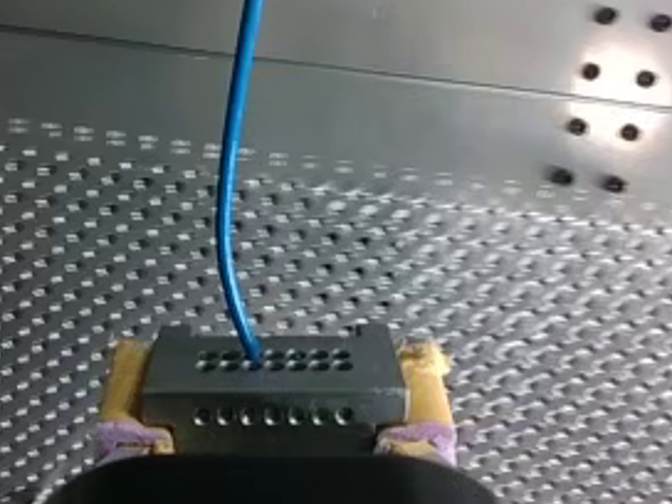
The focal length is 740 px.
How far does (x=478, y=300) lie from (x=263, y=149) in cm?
16.8

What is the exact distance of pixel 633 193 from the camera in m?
0.468

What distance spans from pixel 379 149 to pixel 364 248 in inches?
2.50

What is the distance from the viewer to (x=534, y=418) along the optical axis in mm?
513

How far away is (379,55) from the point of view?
44.1 centimetres

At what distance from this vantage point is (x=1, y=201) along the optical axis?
1.515 ft

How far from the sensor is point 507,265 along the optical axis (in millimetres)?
480

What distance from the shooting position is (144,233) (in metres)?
0.470

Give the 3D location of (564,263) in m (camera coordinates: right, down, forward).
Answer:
(0.142, 0.007, 0.482)

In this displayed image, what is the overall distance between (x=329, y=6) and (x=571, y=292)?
23.2 cm

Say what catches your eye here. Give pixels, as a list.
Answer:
- blue cable (228, 189)

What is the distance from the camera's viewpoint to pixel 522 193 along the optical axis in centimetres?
46.7

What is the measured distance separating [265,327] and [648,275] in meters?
0.242

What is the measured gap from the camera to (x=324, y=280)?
481mm

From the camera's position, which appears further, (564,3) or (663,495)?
(663,495)

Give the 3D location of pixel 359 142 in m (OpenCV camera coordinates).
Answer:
(0.014, -0.067, 0.455)
